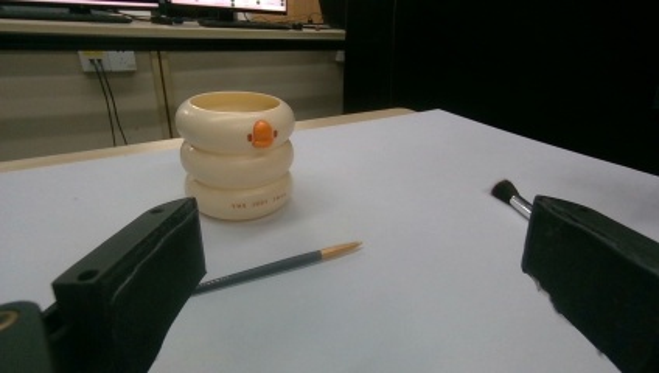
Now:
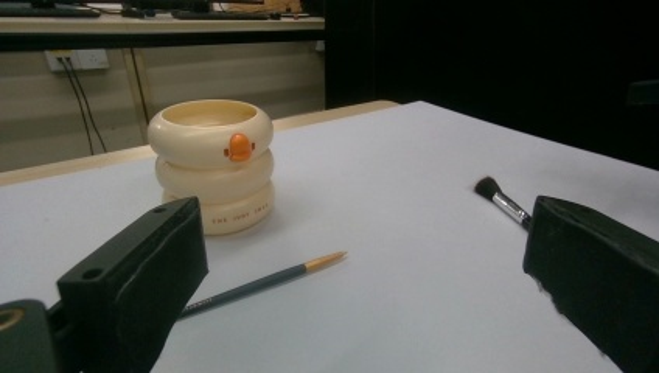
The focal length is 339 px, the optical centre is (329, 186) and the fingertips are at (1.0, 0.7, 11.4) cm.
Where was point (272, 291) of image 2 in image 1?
[287, 274]
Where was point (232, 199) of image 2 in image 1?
[252, 186]
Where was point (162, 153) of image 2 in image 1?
[188, 136]
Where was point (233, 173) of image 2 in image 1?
[255, 159]
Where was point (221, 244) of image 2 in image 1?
[239, 229]
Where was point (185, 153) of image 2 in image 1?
[211, 136]
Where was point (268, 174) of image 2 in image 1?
[287, 165]
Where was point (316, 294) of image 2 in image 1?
[327, 281]
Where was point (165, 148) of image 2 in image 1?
[191, 131]
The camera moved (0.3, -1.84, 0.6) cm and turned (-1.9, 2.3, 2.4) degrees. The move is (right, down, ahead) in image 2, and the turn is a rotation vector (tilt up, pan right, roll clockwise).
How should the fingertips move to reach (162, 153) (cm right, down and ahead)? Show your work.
Match in image 1: (188, 136)
Lens distortion: small
Without the rotation = (188, 136) rotated by (1.9, -2.3, -2.4) degrees = (169, 130)
Disparity in y = 130 - 153 = -23 px
Pixels from centre = 130 - 186 = -56 px
Depth = (focal length × move down - pixels from centre × move ahead) / disparity = (339 × (-1.84) - (-56) × 0.6) / (-23) = (-623.76 - (-33.6)) / (-23) = -590.16 / (-23) = 25.7 cm
Right of the camera ≈ -12.8 cm
Down from the camera ≈ -2.6 cm
From the fingertips = (right, down, depth) - fingertips = (-12.8, -2.6, 25.7) - (1.0, 0.7, 11.4) = (-13.8, -3.3, 14.3) cm
Between the fingers? no
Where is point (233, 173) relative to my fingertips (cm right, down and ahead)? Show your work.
Match in image 1: (255, 159)
Lens distortion: small
Without the rotation = (255, 159) rotated by (1.9, -2.3, -2.4) degrees = (239, 151)
Disparity in y = 151 - 173 = -22 px
Pixels from centre = 151 - 186 = -35 px
Depth = (focal length × move down - pixels from centre × move ahead) / disparity = (339 × (-1.84) - (-35) × 0.6) / (-22) = (-623.76 - (-21)) / (-22) = -602.76 / (-22) = 27.4 cm
Right of the camera = (x - centre x) × depth / focal length = (233 - 329) × 27.4 / 339 = -7.8 cm
Down from the camera = (y - centre y) × depth / focal length = (173 - 186) × 27.4 / 339 = -1.1 cm
From the fingertips = (right, down, depth) - fingertips = (-7.8, -1.1, 27.4) - (1.0, 0.7, 11.4) = (-8.8, -1.8, 16.0) cm
Between the fingers? no
